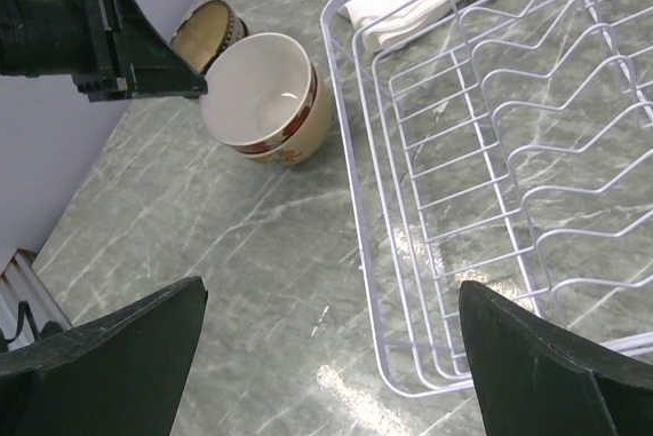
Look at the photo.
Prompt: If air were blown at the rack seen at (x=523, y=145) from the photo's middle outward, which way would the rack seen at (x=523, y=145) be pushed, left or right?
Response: Right

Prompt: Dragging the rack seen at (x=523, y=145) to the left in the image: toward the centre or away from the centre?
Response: Toward the centre

